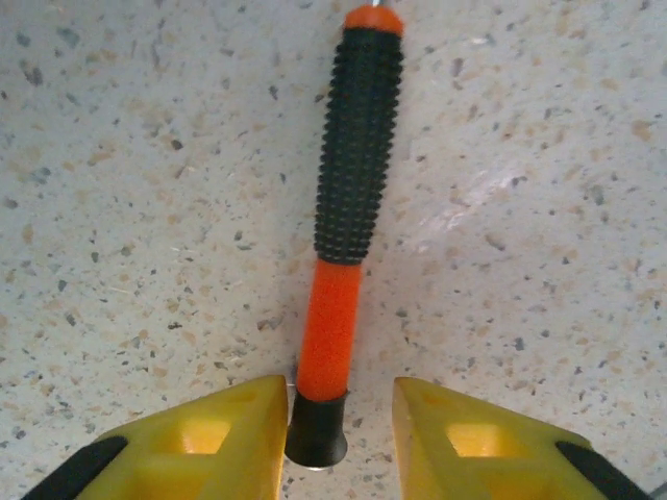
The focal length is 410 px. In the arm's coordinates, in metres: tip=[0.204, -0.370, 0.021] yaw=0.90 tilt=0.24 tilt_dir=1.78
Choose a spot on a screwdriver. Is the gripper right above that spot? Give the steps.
Screwdriver: pixel (360, 125)
Going straight down, the gripper lands at: (338, 398)
Error right in the image ≈ 0.003 m
Error up in the image ≈ 0.060 m
Image right, in the arm's axes = (cos(yaw), sin(yaw)) = (cos(0.90), sin(0.90)) = (0.622, 0.783)
Image up, in the arm's axes = (-sin(yaw), cos(yaw)) = (-0.783, 0.622)
Move = error right × image right + error up × image up = 0.003 × (0.622, 0.783) + 0.060 × (-0.783, 0.622) = (-0.045, 0.040) m
Target = tip + move = (0.204, -0.370) + (-0.045, 0.040) = (0.159, -0.330) m
Length of the move = √((-0.045)² + 0.040²) = 0.060 m
Lined up (within 0.02 m)? 0.060 ≥ 0.02, so no
